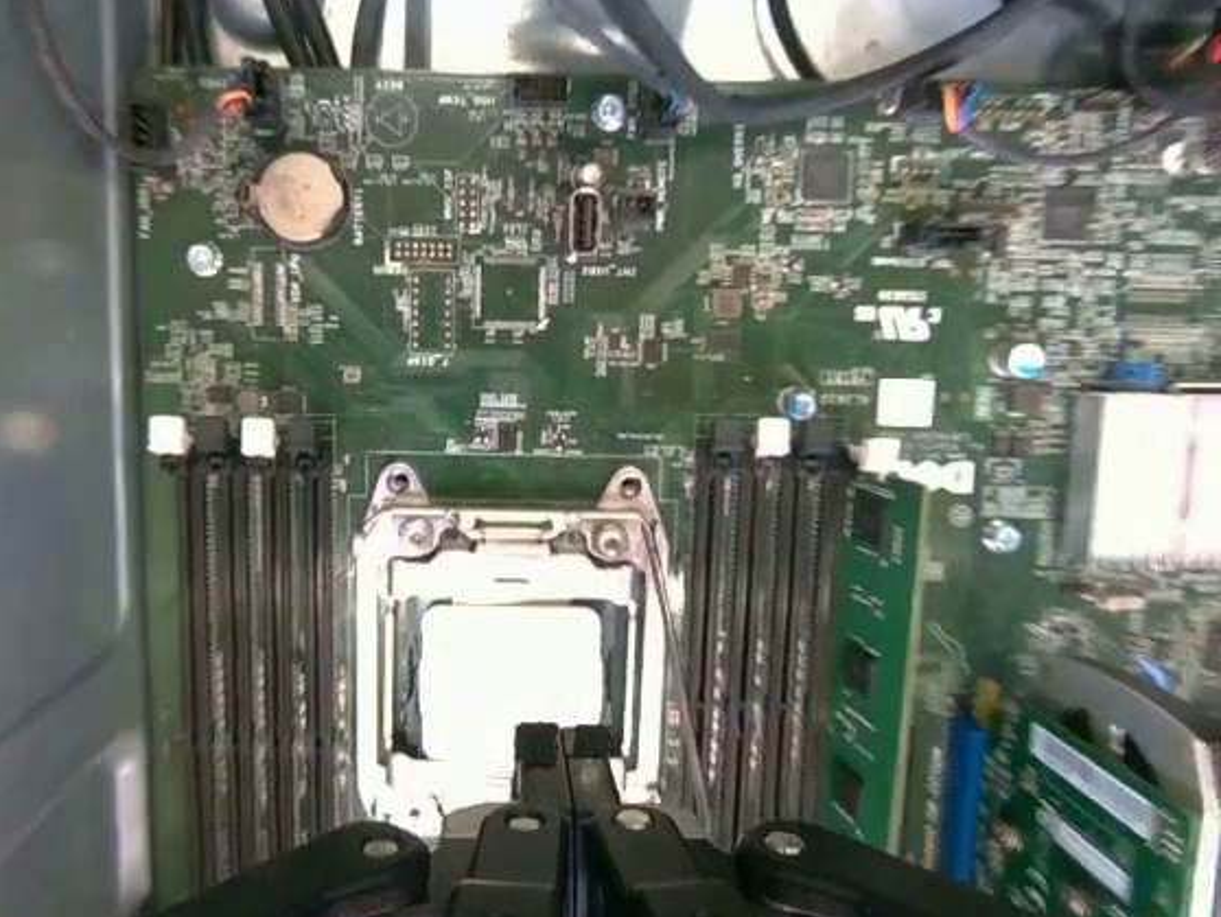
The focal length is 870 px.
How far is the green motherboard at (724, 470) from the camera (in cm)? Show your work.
Physical size: about 22.5 cm
Edge pixels: (146, 489), (1071, 460)
Apparent size = sqrt((1071 - 146)^2 + (489 - 460)^2) = 925 px
Distance = focal length * physical size / apparent size = 870 * 22.5 / 925 = 21.2 cm
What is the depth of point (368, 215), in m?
0.204
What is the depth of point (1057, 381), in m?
0.209
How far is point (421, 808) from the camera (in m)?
0.209
